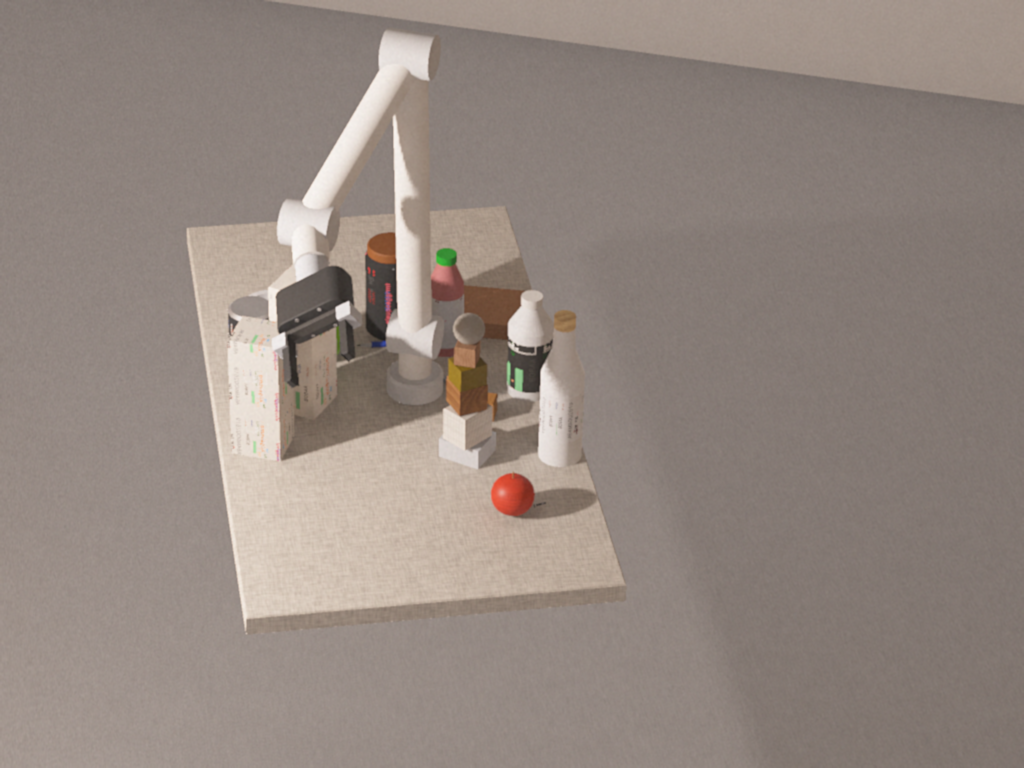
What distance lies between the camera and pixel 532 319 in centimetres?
426.7

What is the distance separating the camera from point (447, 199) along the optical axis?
19.922 feet

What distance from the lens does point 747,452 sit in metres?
5.38

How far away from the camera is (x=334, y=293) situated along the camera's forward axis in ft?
12.70

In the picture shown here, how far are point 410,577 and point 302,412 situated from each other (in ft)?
1.30

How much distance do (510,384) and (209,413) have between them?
4.054 feet

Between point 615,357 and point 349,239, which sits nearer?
point 349,239

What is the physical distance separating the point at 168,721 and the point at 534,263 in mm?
1484

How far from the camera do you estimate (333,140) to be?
20.527 feet

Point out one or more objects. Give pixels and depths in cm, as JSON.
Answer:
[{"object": "block", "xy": [467, 375], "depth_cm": 411.8}]

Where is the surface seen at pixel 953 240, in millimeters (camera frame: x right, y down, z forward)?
(873, -284, 5985)

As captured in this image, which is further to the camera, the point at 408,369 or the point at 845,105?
the point at 845,105

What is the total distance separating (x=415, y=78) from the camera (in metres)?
4.00

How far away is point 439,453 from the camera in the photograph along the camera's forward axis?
4.21m

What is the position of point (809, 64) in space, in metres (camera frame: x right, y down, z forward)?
(0.641, -0.688, 6.517)

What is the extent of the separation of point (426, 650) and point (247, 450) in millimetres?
816

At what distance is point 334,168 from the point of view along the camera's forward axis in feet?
13.07

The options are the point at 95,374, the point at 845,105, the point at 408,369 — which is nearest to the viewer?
the point at 408,369
